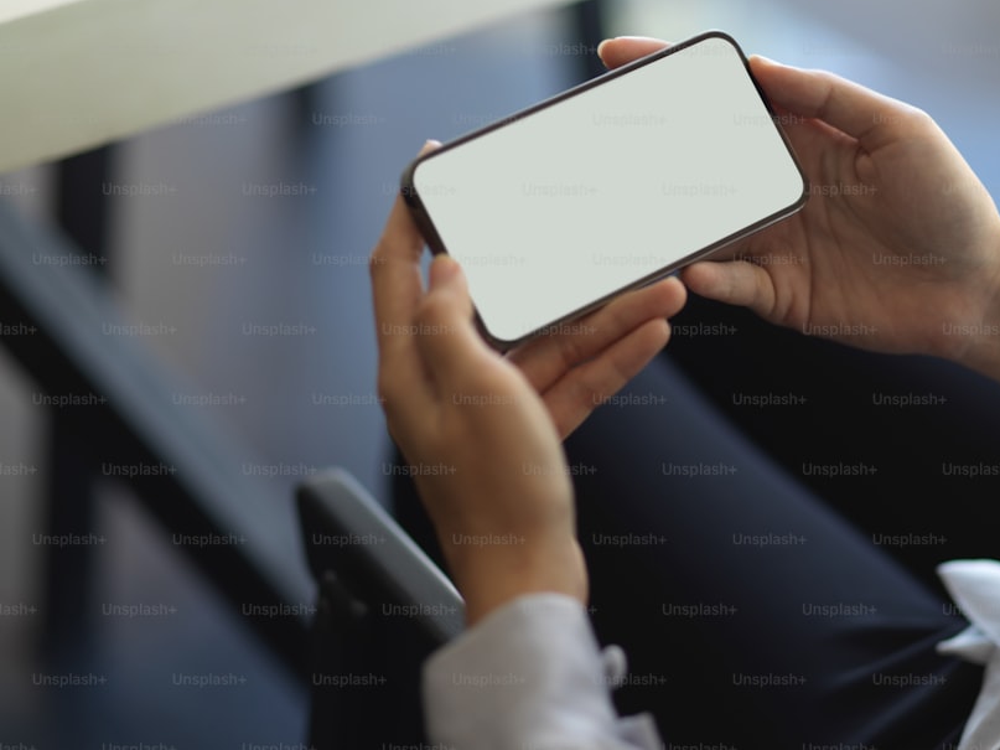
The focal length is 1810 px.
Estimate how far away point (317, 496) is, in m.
0.654
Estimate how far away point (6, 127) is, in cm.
57.5
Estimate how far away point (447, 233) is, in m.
0.627
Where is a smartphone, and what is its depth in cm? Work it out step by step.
Position in the image: (606, 187)
Edges: (435, 251), (773, 117)
Apparent size = √((773 - 435)² + (251 - 117)²) = 364 px
Actual size ≈ 12.9 cm
Depth = focal length · actual size / apparent size = 1810 · 12.9 / 364 = 64.1 cm
